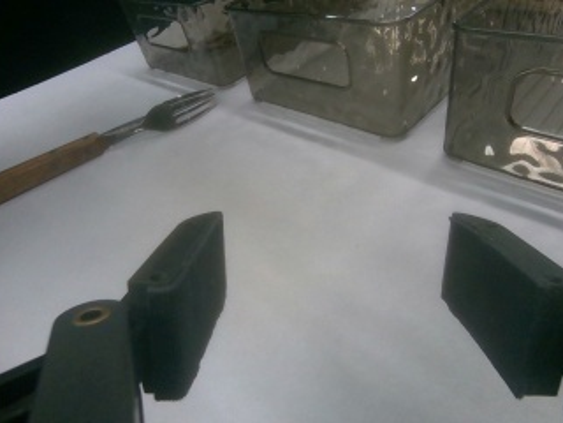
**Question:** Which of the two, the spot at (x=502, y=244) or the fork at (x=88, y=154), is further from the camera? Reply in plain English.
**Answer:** the fork at (x=88, y=154)

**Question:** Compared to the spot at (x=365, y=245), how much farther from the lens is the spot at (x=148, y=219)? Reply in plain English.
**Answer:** The spot at (x=148, y=219) is farther by 0.052 meters.

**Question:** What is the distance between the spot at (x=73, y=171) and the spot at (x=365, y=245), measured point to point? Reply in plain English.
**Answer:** ~0.241 meters

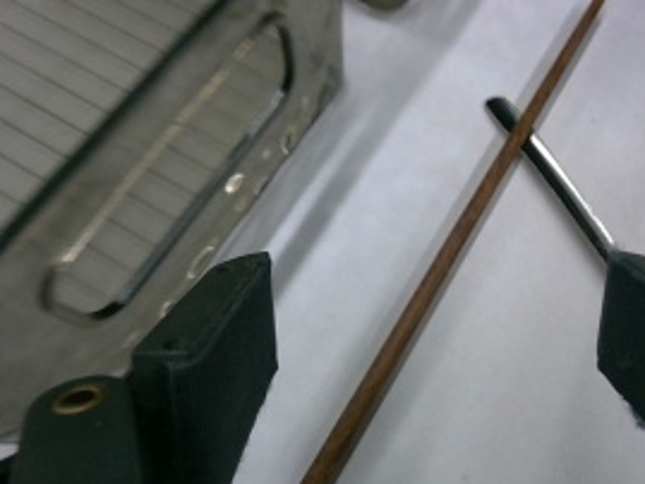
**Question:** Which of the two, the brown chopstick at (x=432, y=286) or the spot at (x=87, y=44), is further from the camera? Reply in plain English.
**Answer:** the spot at (x=87, y=44)

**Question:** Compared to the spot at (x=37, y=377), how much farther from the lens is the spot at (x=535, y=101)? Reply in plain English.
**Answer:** The spot at (x=535, y=101) is farther by 0.065 meters.

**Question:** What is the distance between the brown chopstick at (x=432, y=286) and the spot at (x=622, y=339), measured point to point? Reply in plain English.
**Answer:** ~0.079 meters

